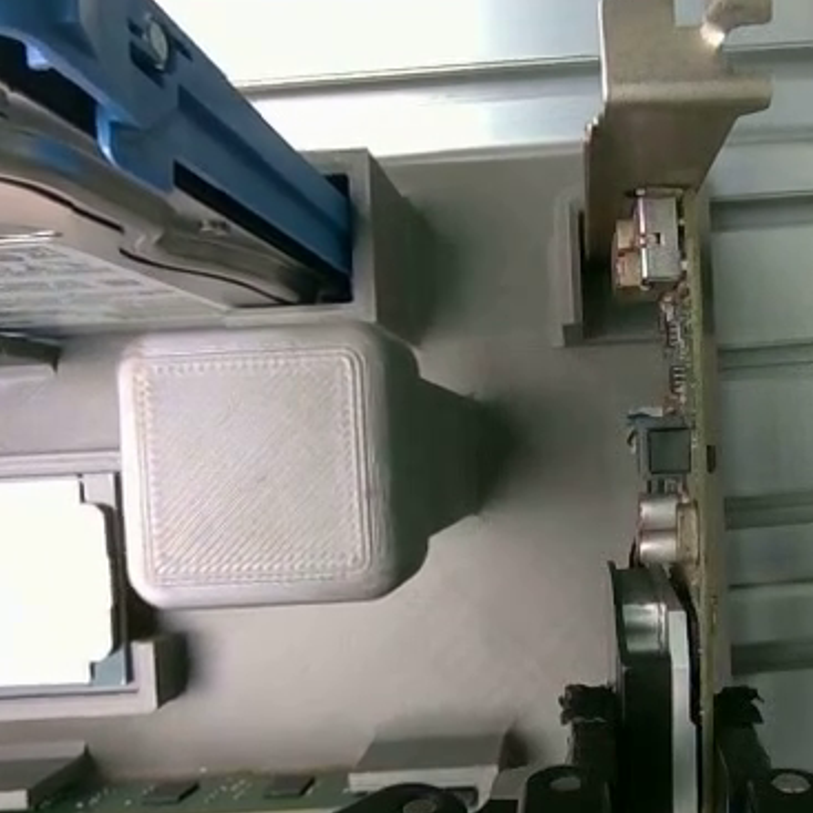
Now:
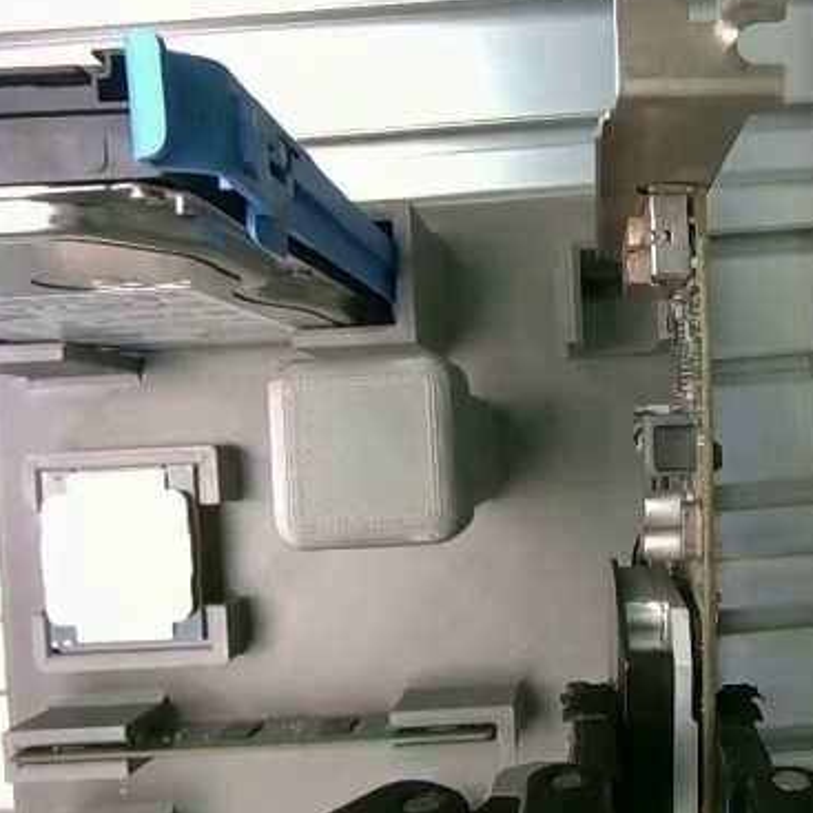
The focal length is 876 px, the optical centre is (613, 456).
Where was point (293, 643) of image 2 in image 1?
[236, 686]
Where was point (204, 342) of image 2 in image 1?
[126, 325]
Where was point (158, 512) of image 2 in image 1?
[71, 530]
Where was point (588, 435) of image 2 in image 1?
[588, 437]
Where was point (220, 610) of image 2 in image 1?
[147, 647]
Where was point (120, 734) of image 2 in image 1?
[21, 801]
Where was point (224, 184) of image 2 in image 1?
[37, 59]
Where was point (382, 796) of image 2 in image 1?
on the gripper
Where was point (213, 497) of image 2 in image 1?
hidden
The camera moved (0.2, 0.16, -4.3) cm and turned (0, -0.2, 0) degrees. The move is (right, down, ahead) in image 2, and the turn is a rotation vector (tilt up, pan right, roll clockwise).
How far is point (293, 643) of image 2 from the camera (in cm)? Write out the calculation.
Match in image 1: (236, 686)
Lens distortion: small
Without the rotation = (236, 686) rotated by (0, 0.2, 0) degrees = (240, 686)
Disparity in x = 240 - 293 = -53 px
Pixels from centre = 240 - 613 = -373 px
Depth = (focal length * move right - pixels from centre * move ahead) / disparity = (876 * 0.2 - (-373) * (-4.3)) / (-53) = (175.2 - 1603.9) / (-53) = -1428.7 / (-53) = 27.0 cm
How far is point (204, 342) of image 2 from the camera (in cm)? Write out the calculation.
Match in image 1: (126, 325)
Lens distortion: small
Without the rotation = (126, 325) rotated by (0, 0.2, 0) degrees = (130, 325)
Disparity in x = 130 - 204 = -74 px
Pixels from centre = 130 - 613 = -483 px
Depth = (focal length * move right - pixels from centre * move ahead) / disparity = (876 * 0.2 - (-483) * (-4.3)) / (-74) = (175.2 - 2076.9) / (-74) = -1901.7 / (-74) = 25.7 cm
